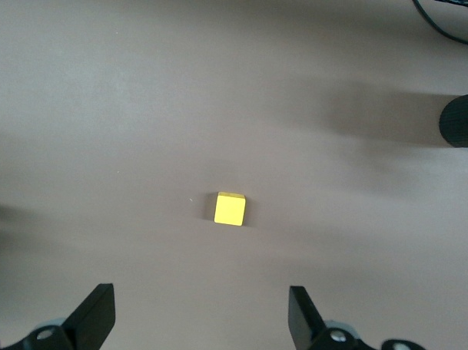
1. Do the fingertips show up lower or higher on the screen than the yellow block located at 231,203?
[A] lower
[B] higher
[A] lower
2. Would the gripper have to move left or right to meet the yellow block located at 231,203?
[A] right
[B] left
[A] right
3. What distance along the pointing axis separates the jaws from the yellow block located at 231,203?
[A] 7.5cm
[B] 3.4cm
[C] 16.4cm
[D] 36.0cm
[D] 36.0cm
